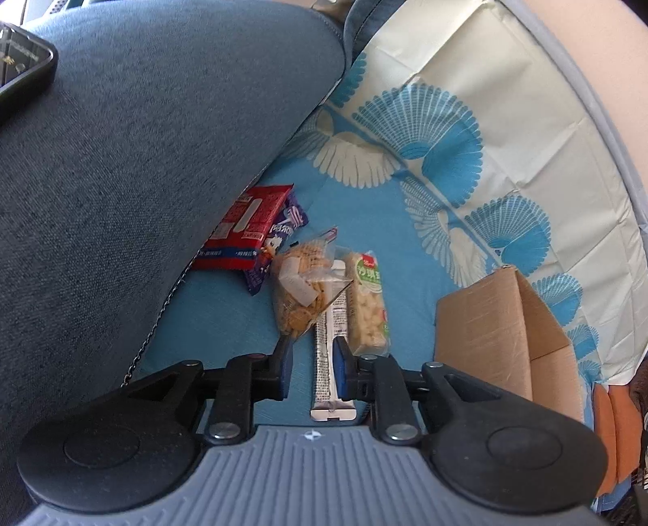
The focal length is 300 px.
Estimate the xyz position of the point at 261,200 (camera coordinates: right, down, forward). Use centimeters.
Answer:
(-5.7, -7.4, 30.9)

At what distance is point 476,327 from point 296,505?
34.7 centimetres

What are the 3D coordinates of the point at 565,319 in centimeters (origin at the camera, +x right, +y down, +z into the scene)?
(76.4, 15.0, 67.6)

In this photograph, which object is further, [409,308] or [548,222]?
[548,222]

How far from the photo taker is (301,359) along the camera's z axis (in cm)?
25.8

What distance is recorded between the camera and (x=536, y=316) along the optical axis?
0.38 meters

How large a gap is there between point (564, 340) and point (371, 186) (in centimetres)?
44.7

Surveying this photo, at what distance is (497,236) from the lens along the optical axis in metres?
0.56

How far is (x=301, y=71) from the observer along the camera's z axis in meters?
0.24

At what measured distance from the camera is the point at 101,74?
73 mm

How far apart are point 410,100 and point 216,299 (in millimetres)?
420

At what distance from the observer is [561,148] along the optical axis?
1.380ft

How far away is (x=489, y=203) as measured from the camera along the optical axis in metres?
0.52

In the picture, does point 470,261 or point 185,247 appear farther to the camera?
point 470,261

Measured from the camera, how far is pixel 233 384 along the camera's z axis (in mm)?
79

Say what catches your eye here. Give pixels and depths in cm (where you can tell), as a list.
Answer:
- phone (20, 69)
- orange cushion (608, 421)
- purple packet (280, 243): 28.5 cm
- silver stick pack (332, 344)
- green-labelled rice bar (367, 297): 30.3 cm
- blue sofa armrest (142, 142): 9.2 cm

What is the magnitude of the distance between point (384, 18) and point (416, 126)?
20.4 cm

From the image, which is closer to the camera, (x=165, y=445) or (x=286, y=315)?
(x=165, y=445)
